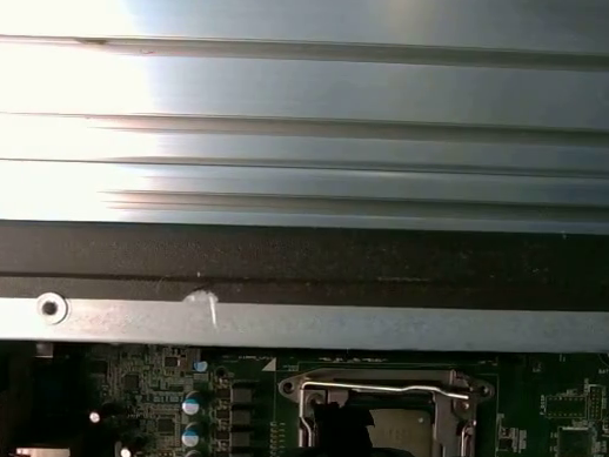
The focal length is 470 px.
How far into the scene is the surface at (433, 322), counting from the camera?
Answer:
From the viewpoint of this photo, the surface at (433, 322) is 7.1 centimeters away.
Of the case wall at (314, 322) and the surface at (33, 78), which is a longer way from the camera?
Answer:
Between the case wall at (314, 322) and the surface at (33, 78), the more distant from the lens is the surface at (33, 78).
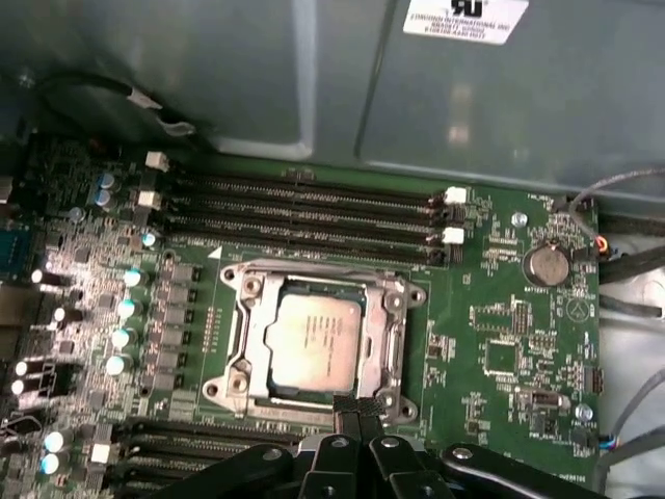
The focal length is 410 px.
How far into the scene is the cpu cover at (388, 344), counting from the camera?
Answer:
From the viewpoint of this photo, the cpu cover at (388, 344) is 19.7 centimeters away.
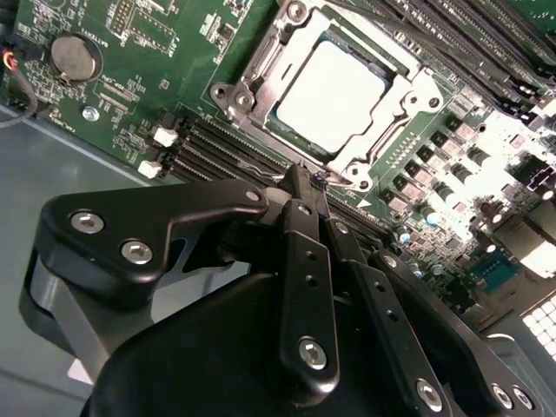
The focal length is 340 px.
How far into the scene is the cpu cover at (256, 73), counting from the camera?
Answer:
From the viewpoint of this photo, the cpu cover at (256, 73) is 16.4 centimeters away.
